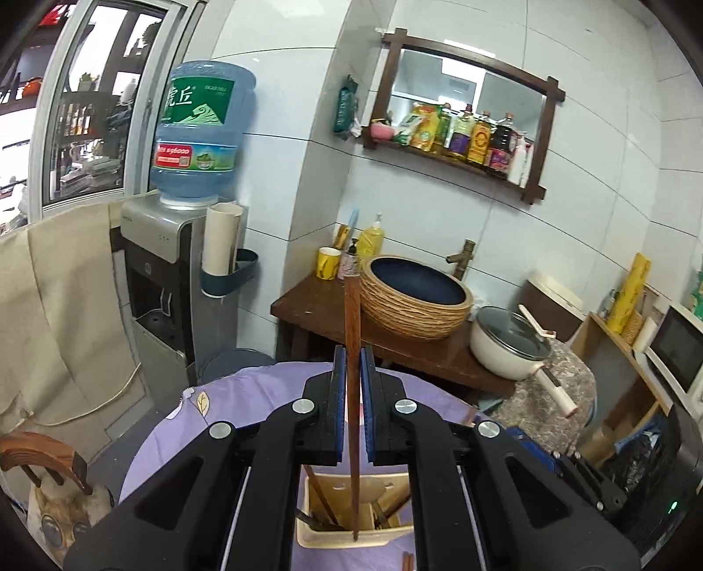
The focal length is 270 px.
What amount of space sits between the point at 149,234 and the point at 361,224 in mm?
809

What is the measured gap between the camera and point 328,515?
0.817 feet

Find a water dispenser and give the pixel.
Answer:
(175, 272)

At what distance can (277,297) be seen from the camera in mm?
864

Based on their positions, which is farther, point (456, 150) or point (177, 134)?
point (456, 150)

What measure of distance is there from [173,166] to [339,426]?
723mm

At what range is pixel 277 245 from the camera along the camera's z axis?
0.800 meters

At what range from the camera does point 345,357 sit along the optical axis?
0.375ft

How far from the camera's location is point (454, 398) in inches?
23.08

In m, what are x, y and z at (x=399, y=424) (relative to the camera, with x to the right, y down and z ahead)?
(0.014, 0.042, 0.072)

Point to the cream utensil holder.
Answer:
[343, 538]

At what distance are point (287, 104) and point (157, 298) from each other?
0.713m

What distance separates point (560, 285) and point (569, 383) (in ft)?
1.223

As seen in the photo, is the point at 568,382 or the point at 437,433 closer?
the point at 437,433

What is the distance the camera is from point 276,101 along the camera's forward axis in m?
0.637

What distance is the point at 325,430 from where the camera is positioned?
7.1 cm

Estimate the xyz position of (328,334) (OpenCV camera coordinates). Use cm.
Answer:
(-6.4, 14.5, 76.8)

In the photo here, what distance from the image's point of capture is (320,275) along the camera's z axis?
1041mm

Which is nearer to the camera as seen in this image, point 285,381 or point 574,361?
point 285,381

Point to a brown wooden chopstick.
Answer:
[351,333]
